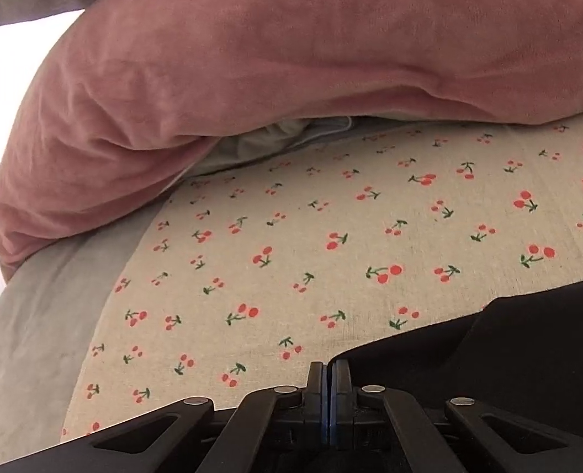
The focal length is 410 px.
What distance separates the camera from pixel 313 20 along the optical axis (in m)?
0.217

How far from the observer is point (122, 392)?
0.674ft

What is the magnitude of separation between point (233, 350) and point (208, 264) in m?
0.072

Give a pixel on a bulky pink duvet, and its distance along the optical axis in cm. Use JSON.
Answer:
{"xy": [361, 27], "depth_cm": 21.4}

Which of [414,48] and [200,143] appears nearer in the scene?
[414,48]

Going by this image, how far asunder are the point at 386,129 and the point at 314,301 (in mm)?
165

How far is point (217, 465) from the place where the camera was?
0.211 feet

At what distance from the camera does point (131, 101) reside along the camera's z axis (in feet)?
0.867

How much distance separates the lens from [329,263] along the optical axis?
8.56 inches

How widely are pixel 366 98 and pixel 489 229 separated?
0.387 feet

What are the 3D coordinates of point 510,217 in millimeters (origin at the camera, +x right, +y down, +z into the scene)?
(113, -12, 191)

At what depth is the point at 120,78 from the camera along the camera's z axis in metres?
0.261

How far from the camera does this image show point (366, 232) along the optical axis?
224mm

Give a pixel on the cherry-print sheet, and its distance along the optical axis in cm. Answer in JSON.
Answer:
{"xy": [388, 231], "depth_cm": 21.8}

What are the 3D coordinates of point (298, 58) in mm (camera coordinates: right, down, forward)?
(2, -108, 231)

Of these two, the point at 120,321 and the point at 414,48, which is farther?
the point at 120,321

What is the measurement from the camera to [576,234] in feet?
0.545

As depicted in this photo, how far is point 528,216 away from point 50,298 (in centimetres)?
35.1

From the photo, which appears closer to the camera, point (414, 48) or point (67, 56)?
point (414, 48)
